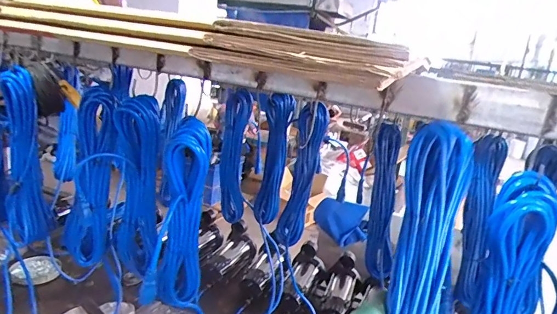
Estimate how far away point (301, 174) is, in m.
0.951
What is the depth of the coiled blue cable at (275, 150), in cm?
101.5
